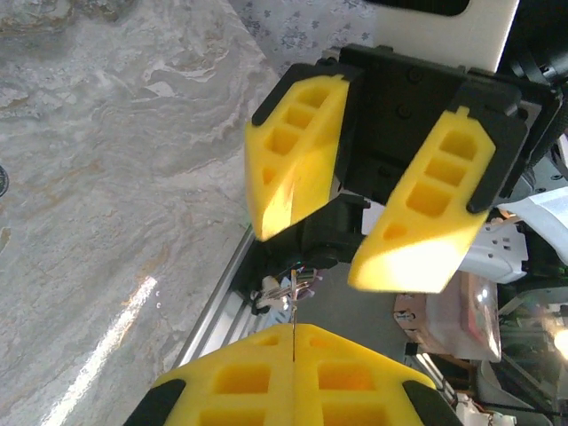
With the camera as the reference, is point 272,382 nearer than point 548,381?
Yes

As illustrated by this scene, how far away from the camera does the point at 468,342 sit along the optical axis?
68.2 cm

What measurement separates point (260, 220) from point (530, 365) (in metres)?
3.658

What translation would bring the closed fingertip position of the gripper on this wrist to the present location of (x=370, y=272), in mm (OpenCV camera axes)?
(22, -19, 4)

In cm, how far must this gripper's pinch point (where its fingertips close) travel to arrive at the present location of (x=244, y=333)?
37.9

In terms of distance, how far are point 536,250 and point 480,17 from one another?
1.183 feet

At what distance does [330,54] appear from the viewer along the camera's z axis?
0.158 meters

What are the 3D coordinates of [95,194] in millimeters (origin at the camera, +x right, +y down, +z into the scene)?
(-189, -18, 339)

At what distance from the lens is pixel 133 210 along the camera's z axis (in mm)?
365

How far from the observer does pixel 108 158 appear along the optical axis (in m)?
0.356

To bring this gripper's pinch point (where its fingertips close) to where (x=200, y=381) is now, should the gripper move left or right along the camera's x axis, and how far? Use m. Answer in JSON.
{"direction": "left", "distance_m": 0.017}

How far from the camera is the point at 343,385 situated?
7.1cm

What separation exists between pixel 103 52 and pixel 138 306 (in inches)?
10.74

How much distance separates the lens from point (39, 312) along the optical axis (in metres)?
0.287

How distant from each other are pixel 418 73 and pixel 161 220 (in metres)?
0.325

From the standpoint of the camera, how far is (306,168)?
0.407 feet

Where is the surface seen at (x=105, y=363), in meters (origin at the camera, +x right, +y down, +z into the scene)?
(-0.169, 0.138, 0.317)

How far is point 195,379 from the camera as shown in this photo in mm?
64

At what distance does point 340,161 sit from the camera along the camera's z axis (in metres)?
0.158

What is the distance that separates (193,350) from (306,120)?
1.112 feet

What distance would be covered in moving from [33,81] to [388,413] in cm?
39.2

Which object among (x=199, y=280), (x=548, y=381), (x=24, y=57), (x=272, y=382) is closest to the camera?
(x=272, y=382)

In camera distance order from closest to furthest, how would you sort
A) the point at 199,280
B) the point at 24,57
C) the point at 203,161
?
the point at 24,57 → the point at 199,280 → the point at 203,161

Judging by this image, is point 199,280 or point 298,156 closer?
point 298,156

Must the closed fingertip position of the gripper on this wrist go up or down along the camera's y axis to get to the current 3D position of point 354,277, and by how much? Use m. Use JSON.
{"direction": "up", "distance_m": 0.017}

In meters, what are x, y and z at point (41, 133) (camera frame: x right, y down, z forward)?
(-0.224, -0.073, 0.312)

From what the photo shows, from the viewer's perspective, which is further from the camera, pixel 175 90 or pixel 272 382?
pixel 175 90
